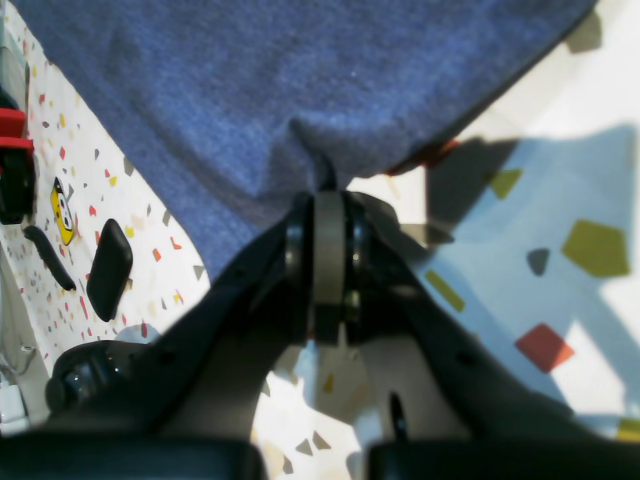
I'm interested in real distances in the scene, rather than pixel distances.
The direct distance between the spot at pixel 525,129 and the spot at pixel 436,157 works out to 2.4 cm.
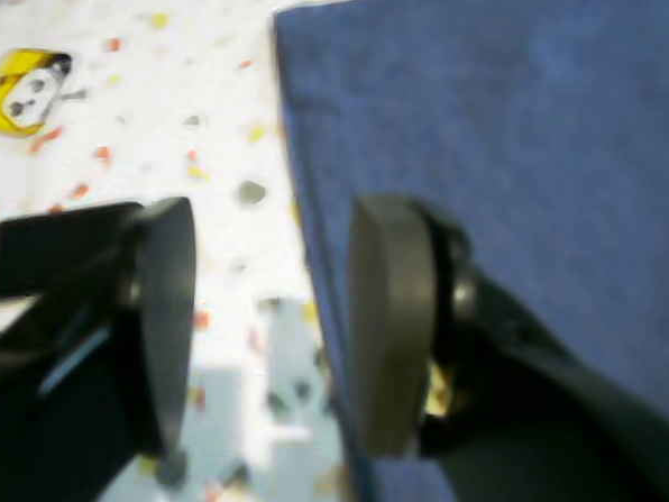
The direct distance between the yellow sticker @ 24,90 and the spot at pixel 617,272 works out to 27.6 cm.
